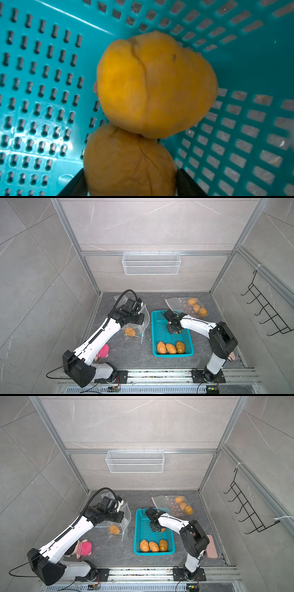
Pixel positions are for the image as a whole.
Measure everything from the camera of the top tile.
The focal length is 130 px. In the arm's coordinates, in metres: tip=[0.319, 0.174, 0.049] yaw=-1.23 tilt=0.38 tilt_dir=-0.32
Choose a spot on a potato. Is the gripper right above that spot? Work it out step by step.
Potato: at (130, 161)
Going straight down, the gripper lands at: (135, 174)
Gap right in the image ~ -0.007 m
Gap up in the image ~ 0.019 m
Image right, in the arm's axes = (cos(yaw), sin(yaw)) = (cos(-1.23), sin(-1.23)) = (0.334, -0.942)
Image up, in the arm's axes = (-sin(yaw), cos(yaw)) = (0.942, 0.334)
Move = gap right * image right + gap up * image up = -0.007 * (0.334, -0.942) + 0.019 * (0.942, 0.334) = (0.016, 0.013) m
Target = tip + move = (0.319, 0.174) + (0.016, 0.013) = (0.335, 0.187) m
Distance to move = sqrt(0.016**2 + 0.013**2) = 0.021 m
Lined up (within 0.02 m)? 0.021 >= 0.02, so no
